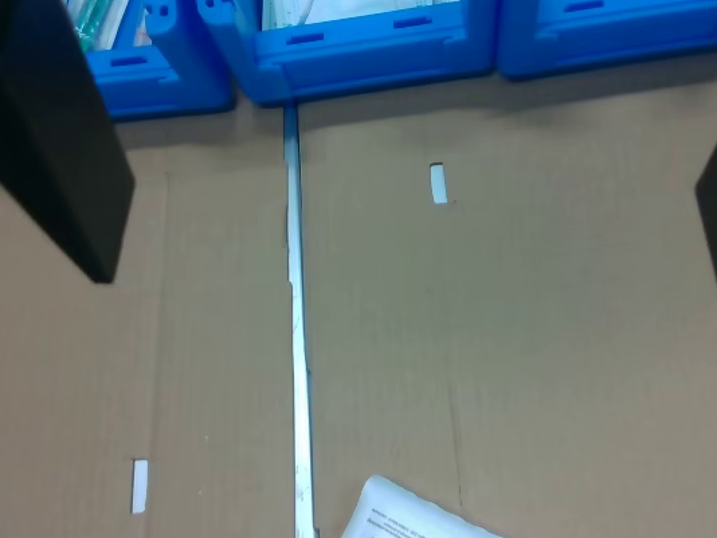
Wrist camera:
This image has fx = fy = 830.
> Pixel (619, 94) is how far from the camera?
Looks like 48.7 centimeters.
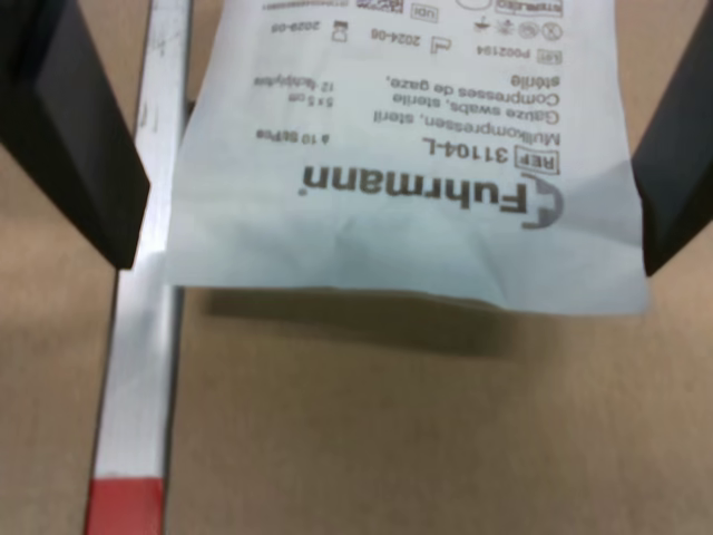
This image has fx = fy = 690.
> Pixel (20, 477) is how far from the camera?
Looks like 11.2 centimeters.
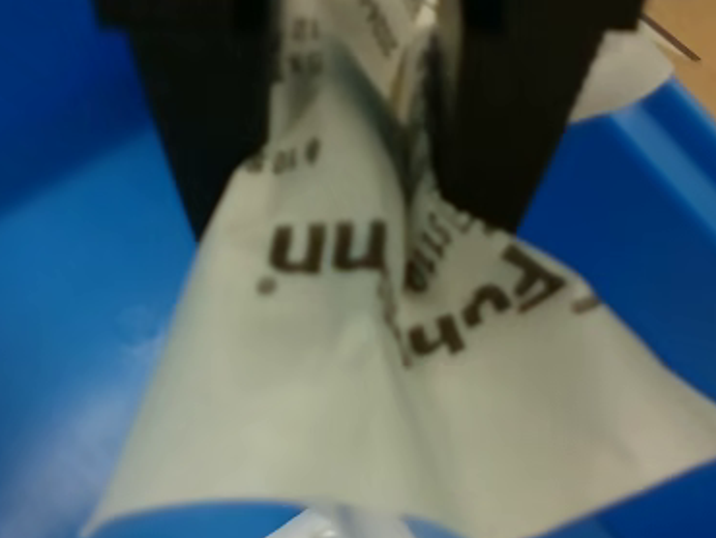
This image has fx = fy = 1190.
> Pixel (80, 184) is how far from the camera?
Looks like 33.0 centimeters.
